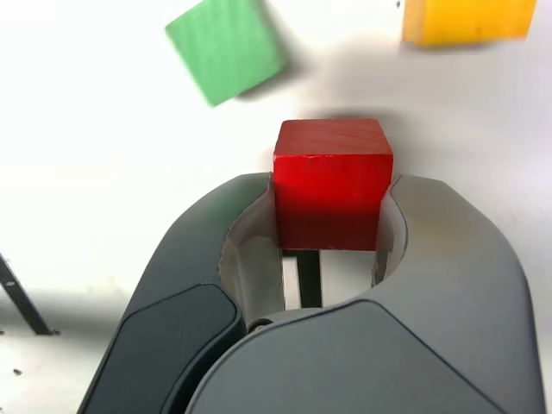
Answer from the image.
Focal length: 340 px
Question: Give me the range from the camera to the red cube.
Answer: ~11.0 centimetres

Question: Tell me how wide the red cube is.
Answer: ~3.8 centimetres

